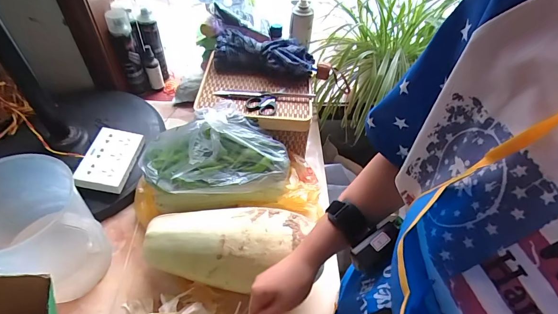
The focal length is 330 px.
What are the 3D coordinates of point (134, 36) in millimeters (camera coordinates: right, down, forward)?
(-381, -317, 861)

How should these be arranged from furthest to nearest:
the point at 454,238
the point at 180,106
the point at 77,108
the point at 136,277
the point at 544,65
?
the point at 180,106 > the point at 77,108 > the point at 136,277 > the point at 454,238 > the point at 544,65

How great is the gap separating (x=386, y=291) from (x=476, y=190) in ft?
0.61

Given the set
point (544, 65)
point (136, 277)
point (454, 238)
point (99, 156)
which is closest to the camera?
point (544, 65)

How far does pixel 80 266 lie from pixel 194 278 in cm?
18.1

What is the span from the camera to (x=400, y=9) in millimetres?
825

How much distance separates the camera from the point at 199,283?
1.758ft

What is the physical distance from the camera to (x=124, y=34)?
2.727 feet

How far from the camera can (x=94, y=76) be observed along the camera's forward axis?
87.4cm

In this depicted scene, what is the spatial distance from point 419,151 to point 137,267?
0.53 meters

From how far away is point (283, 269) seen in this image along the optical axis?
1.361 feet

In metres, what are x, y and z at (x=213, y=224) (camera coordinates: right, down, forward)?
(-0.106, 0.109, 0.527)

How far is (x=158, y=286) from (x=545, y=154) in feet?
1.90

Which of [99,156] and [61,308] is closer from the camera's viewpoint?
[61,308]

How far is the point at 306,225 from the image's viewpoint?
0.53 meters

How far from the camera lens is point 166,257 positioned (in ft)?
1.75

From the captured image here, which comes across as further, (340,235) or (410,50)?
(410,50)

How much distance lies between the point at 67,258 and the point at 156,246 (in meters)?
0.13

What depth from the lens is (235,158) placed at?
620 mm

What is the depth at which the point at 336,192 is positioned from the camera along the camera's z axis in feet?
2.79

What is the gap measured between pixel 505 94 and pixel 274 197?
1.539ft

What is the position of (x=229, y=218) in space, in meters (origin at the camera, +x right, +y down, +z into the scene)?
(-0.082, 0.101, 0.535)

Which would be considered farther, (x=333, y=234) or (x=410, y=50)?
(x=410, y=50)
